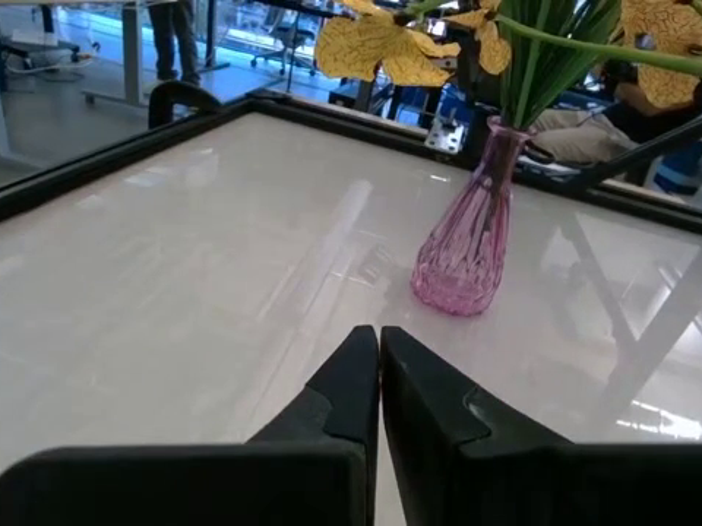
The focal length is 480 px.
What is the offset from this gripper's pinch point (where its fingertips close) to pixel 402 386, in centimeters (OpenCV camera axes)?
(0.3, 0.1, -3.0)

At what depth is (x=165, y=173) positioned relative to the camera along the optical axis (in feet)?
1.61

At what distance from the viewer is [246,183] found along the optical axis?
1.683ft

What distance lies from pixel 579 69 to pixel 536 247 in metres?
0.27

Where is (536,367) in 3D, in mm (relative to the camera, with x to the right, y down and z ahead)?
(137, 78, 355)

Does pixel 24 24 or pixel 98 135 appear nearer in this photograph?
pixel 98 135

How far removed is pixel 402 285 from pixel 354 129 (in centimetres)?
39.1

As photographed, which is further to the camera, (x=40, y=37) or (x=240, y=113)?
(x=40, y=37)

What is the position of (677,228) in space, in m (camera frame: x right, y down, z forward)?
(0.470, -0.049, 0.694)

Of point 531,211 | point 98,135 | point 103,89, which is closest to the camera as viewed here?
point 531,211

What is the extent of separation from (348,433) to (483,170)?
12.45 inches

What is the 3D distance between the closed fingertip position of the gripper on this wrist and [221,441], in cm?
16.8

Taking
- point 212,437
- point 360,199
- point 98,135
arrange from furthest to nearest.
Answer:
point 98,135
point 360,199
point 212,437

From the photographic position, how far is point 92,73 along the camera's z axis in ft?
10.76

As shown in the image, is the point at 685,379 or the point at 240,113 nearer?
the point at 685,379

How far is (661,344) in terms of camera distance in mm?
421

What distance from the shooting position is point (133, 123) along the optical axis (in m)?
2.68

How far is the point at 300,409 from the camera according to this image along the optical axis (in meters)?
0.07

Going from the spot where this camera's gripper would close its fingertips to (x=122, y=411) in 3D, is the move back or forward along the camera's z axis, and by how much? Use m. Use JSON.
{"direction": "forward", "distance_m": 0.132}

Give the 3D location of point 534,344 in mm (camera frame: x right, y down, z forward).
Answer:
(145, 64, 378)

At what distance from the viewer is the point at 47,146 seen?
7.178ft

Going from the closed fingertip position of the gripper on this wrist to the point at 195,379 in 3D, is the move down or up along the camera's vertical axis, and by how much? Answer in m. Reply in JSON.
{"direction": "down", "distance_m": 0.048}

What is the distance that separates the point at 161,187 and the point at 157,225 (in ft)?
0.25

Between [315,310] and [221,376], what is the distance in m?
0.10

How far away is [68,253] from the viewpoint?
343 millimetres

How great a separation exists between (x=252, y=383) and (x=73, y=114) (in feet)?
9.50

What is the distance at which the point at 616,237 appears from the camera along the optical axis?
0.62 m
